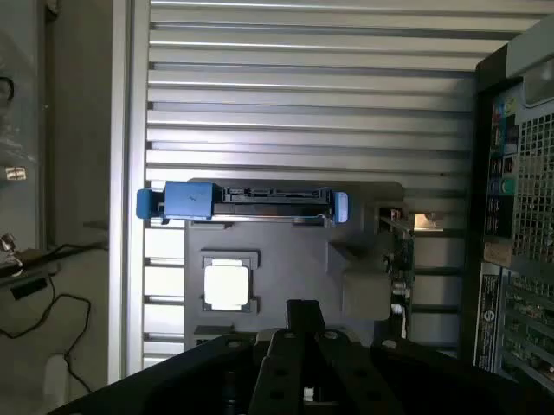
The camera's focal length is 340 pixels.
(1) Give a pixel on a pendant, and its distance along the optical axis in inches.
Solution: not in this picture
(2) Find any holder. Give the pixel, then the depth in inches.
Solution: column 286, row 250, 13.3 in
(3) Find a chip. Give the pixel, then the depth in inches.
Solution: column 227, row 286, 12.9 in
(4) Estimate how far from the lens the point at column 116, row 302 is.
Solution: 13.9 in
